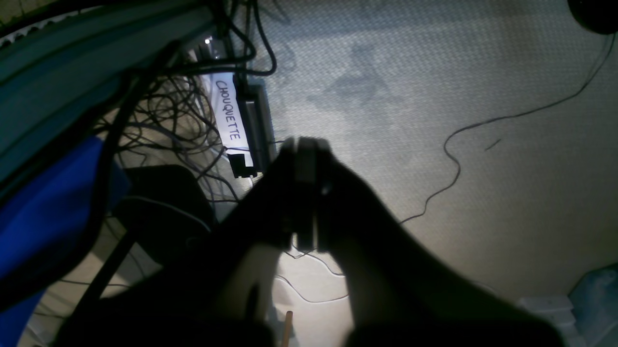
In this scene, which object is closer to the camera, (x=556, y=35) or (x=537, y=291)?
(x=556, y=35)

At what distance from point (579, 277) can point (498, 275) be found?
12.51 inches

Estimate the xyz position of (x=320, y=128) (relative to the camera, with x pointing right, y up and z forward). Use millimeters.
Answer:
(23, 97, 568)

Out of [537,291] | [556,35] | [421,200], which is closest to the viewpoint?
[556,35]

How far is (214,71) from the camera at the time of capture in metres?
0.461

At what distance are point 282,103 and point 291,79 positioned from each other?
51 mm

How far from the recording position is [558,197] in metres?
0.700

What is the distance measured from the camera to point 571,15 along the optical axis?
45.6cm

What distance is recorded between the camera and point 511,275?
0.904 metres

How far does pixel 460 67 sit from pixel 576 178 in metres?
0.472

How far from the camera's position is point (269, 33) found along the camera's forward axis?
18.26 inches

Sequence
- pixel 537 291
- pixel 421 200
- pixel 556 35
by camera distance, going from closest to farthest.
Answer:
pixel 556 35
pixel 421 200
pixel 537 291

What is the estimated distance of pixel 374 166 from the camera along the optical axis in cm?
62.8

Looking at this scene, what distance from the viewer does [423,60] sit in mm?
494

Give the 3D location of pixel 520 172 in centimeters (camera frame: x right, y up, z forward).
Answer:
(52.2, 0.3, 64.9)

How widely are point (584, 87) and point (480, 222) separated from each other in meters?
0.389

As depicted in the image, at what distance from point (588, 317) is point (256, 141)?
1225mm

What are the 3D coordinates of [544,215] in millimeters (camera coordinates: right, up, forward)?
(663, -117, 738)

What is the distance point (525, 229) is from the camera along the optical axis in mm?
768

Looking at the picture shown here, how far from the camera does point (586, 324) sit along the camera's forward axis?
0.869 m

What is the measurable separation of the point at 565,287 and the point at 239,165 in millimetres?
1248

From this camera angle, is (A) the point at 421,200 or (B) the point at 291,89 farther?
(A) the point at 421,200

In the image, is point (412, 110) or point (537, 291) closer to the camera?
point (412, 110)
